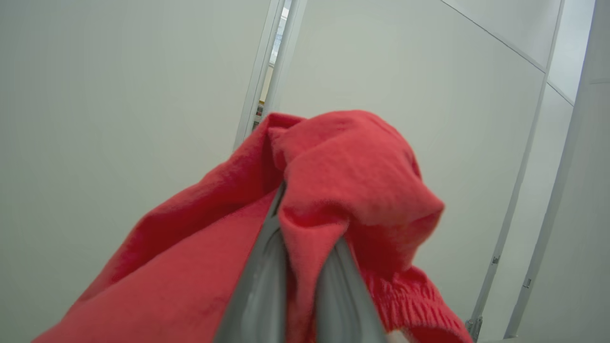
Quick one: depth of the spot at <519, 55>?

Looks like 76.6 centimetres.

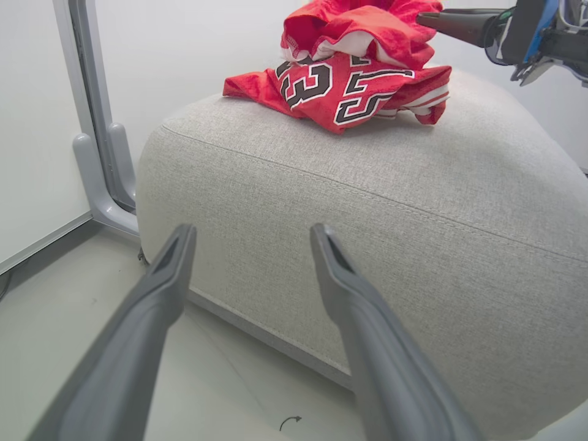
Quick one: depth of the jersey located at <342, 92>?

Looks like 30.2 centimetres.

